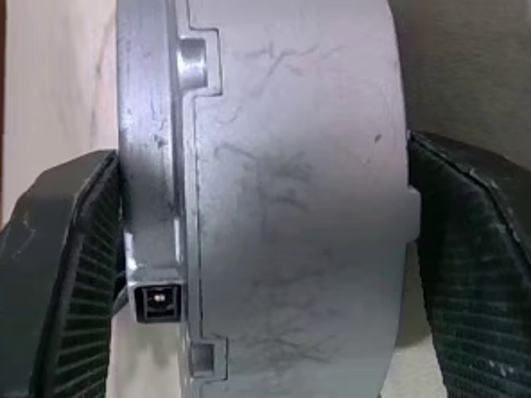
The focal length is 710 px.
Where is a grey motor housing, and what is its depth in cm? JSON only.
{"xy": [273, 205], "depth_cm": 8.1}
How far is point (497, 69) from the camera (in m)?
0.099
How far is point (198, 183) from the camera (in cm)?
8.1
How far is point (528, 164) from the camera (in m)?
0.095
